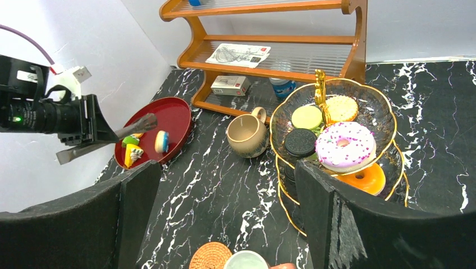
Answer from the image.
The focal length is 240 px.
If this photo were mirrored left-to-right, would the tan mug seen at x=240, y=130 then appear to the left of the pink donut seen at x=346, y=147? no
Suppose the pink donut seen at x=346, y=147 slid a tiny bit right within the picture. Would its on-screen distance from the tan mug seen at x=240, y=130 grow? yes
